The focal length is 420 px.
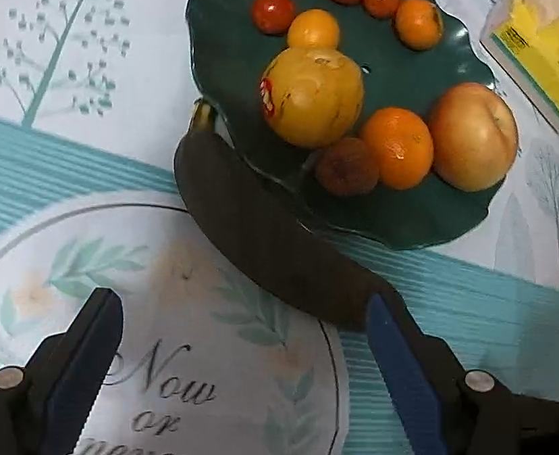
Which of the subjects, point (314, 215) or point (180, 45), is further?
point (180, 45)

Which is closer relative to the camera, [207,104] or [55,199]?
[55,199]

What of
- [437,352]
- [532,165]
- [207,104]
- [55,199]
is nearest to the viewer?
[437,352]

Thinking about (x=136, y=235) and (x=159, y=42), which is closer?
(x=136, y=235)

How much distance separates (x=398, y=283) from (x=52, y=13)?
0.258 m

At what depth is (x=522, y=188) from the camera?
316 millimetres

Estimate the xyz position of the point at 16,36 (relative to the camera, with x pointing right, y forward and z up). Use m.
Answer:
(-0.145, 0.179, 0.104)

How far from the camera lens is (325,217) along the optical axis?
201 millimetres

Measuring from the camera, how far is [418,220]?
0.236 meters

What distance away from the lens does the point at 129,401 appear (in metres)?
0.165

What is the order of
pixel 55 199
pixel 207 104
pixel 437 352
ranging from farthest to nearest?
1. pixel 207 104
2. pixel 55 199
3. pixel 437 352

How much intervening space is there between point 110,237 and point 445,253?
20.3 cm

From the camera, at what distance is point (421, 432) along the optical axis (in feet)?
0.252

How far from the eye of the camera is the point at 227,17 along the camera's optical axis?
21.6 cm

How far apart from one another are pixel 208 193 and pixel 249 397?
9.9 centimetres

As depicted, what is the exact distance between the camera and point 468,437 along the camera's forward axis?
0.215ft

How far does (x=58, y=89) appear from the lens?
184 mm

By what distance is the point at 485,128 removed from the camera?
0.702ft

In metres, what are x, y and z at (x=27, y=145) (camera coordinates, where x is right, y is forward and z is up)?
(-0.121, 0.171, 0.038)

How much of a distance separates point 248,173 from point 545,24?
13.58 inches

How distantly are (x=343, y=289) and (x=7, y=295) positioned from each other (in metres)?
0.153

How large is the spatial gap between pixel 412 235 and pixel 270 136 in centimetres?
9.5

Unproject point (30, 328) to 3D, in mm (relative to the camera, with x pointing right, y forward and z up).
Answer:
(-107, 155, -47)
